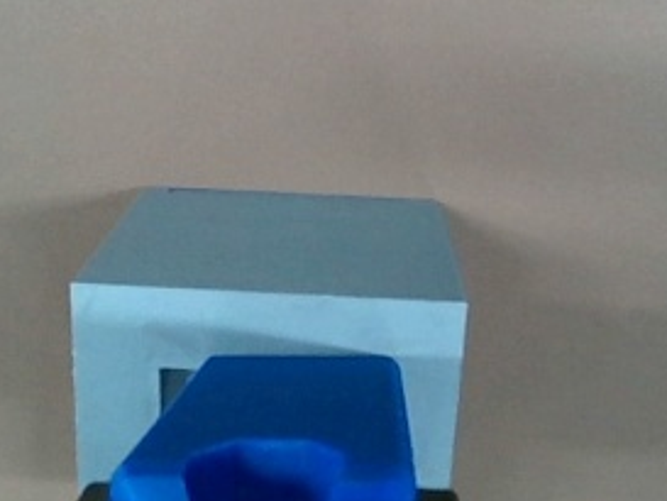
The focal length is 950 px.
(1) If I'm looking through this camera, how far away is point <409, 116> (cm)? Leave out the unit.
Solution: 27.5
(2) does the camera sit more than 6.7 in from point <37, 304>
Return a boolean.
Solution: true
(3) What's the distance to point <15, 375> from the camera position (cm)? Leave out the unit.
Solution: 30.3
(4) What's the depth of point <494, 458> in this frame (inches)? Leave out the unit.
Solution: 12.3
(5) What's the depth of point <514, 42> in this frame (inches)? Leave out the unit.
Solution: 10.5
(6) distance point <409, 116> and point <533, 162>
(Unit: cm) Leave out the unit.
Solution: 4.0
